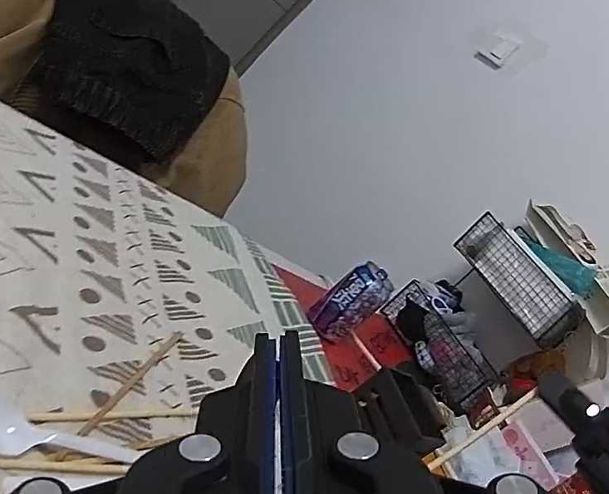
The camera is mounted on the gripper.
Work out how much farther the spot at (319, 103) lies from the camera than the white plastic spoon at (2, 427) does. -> approximately 133.5 cm
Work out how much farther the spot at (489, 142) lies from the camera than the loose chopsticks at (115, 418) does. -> approximately 83.2 cm
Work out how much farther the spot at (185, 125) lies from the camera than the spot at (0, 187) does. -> approximately 30.2 cm
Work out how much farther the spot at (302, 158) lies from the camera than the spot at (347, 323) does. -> approximately 84.7 cm
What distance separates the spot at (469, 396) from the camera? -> approximately 84.0 cm
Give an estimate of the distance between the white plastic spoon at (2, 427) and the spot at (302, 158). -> approximately 136.2 cm
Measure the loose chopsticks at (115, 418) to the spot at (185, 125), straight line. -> approximately 46.2 cm
